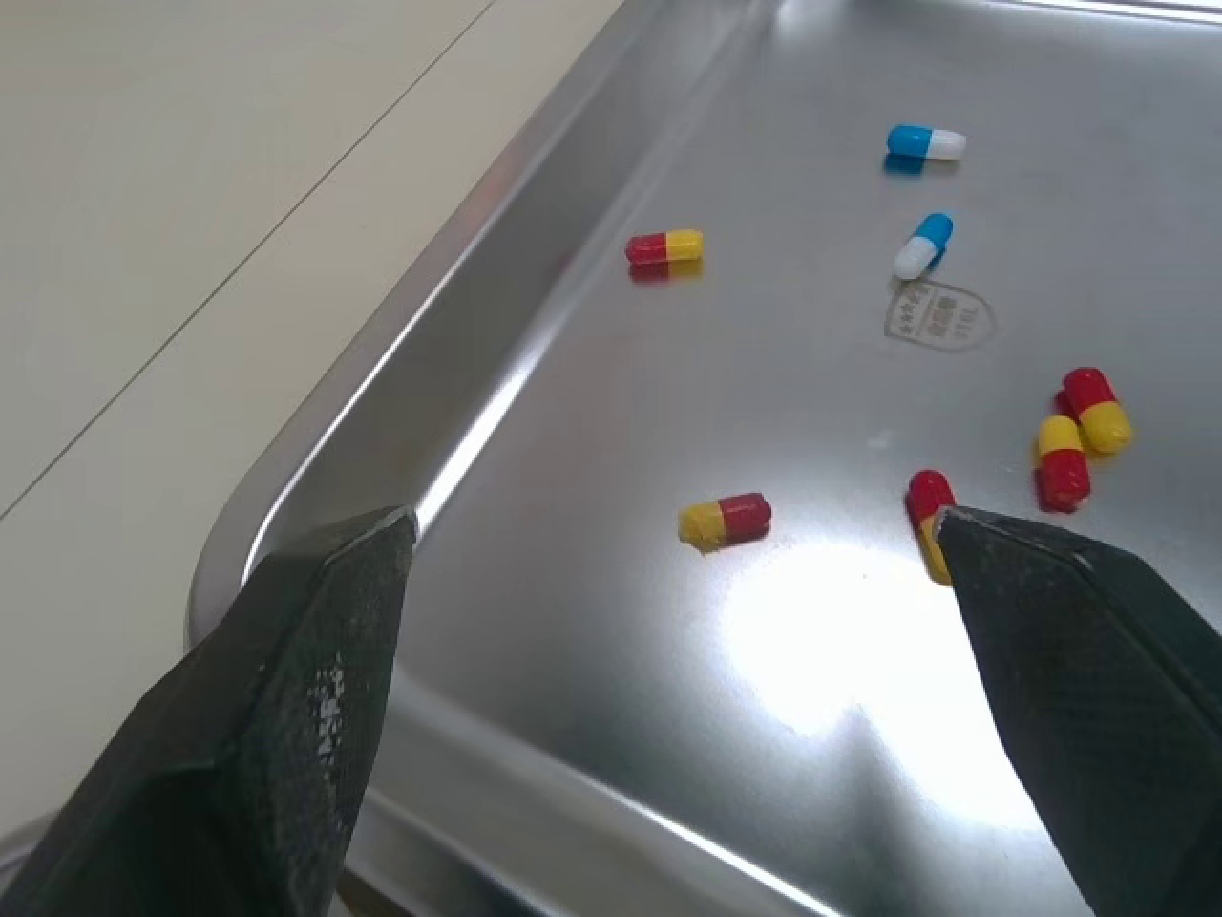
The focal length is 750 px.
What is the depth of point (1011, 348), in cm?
17.0
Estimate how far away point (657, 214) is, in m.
0.209
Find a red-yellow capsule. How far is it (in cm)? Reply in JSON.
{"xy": [1062, 459], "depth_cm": 14.6}
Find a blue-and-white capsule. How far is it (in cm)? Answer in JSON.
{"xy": [930, 237], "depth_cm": 17.9}
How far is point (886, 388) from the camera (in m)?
0.169
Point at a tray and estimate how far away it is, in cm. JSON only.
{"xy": [638, 725], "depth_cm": 13.9}
